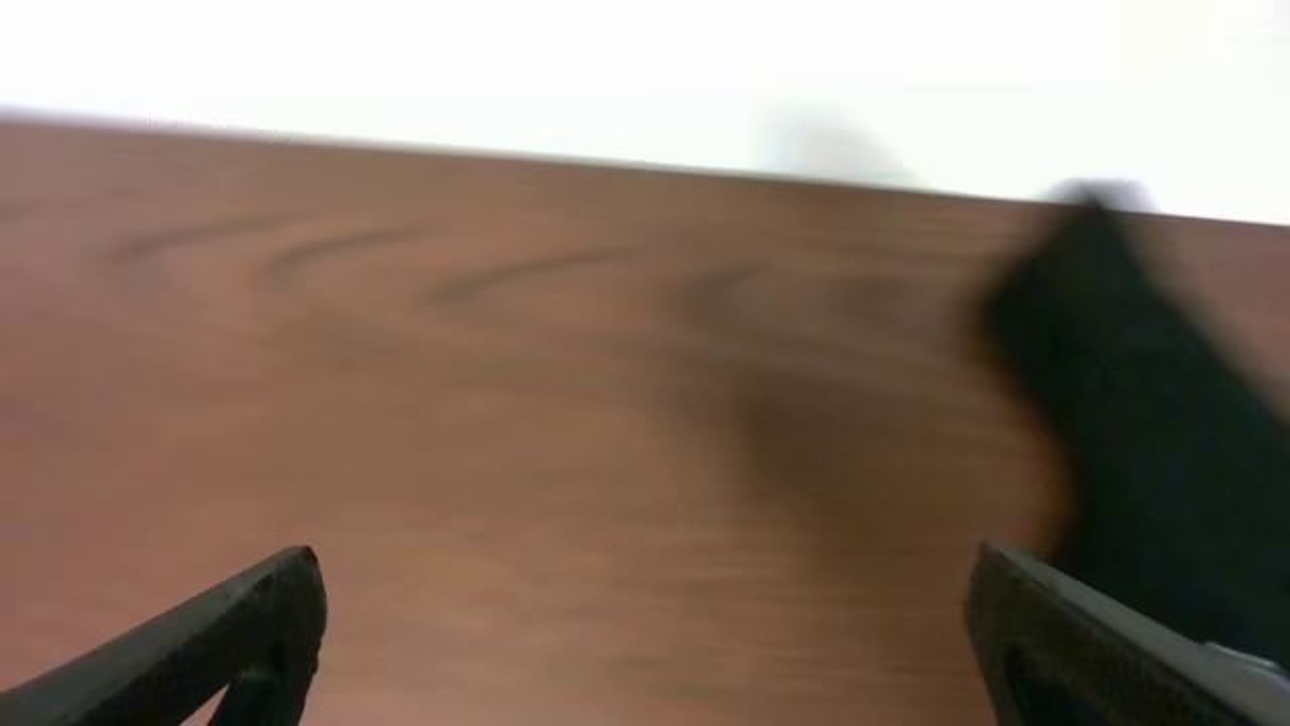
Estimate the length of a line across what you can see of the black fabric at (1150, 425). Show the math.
Physical span ≈ 22.3 cm
Edges: (1084, 200), (1214, 641)
Span in the image = √((1214 - 1084)² + (641 - 200)²) = 460 px
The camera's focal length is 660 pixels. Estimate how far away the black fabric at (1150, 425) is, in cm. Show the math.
Distance from the camera = focal length × physical span / span in the image = 660 × 22.3 / 460 = 32.0 cm
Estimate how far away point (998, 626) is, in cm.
8.7
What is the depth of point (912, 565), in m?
0.29
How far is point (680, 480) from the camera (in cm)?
31.3
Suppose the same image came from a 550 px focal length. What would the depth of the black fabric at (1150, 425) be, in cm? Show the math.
Distance from the camera = focal length × physical span / span in the image = 550 × 22.3 / 460 = 26.7 cm
